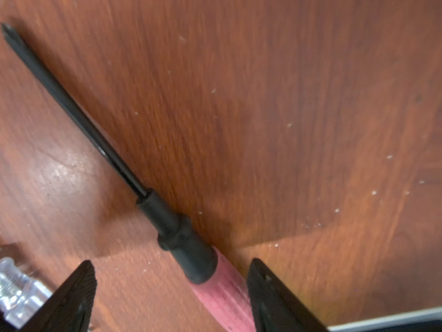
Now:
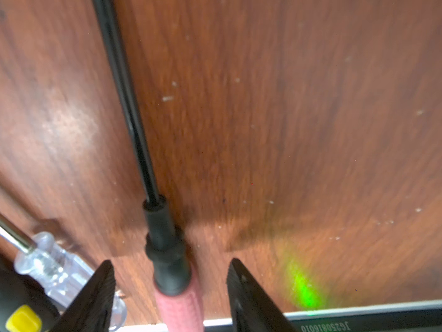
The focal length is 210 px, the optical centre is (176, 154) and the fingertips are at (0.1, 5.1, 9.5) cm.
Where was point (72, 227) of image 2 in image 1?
[30, 251]
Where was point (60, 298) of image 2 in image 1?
[17, 322]
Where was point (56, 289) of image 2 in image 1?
[14, 312]
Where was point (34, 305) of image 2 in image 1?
out of view
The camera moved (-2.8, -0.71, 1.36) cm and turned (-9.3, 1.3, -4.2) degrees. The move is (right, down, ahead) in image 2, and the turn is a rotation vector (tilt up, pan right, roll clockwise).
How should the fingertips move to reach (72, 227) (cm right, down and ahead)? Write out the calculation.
Same point in image 1: (30, 251)
Lens distortion: small
With the camera's turn undone = (30, 251) rotated by (9.3, -1.3, 4.2) degrees = (26, 203)
Shift in x = 26 - 72 = -46 px
Pixels from centre = 26 - 176 = -150 px
Depth = (focal length * move right - pixels from centre * move ahead) / shift = (210 * (-2.8) - (-150) * 1.36) / (-46) = (-588 - (-204)) / (-46) = -384 / (-46) = 8.3 cm
Right of the camera ≈ -4.1 cm
Down from the camera ≈ 2.7 cm
Offset = (right, down, depth) - fingertips = (-4.1, 2.7, 8.3) - (0.1, 5.1, 9.5) = (-4.2, -2.4, -1.2) cm
Between the fingers? no
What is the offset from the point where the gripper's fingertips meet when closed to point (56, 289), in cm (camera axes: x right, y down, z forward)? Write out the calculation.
Same point in image 1: (14, 312)
Lens distortion: small
With the camera's turn undone = (14, 312) rotated by (9.3, -1.3, 4.2) degrees = (13, 255)
Shift in x = 13 - 56 = -43 px
Pixels from centre = 13 - 176 = -163 px
Depth = (focal length * move right - pixels from centre * move ahead) / shift = (210 * (-2.8) - (-163) * 1.36) / (-43) = (-588 - (-221.68)) / (-43) = -366.32 / (-43) = 8.5 cm
Right of the camera ≈ -4.9 cm
Down from the camera ≈ 5.1 cm
Offset = (right, down, depth) - fingertips = (-4.9, 5.1, 8.5) - (0.1, 5.1, 9.5) = (-5.0, 0.0, -1.0) cm
Between the fingers? maybe
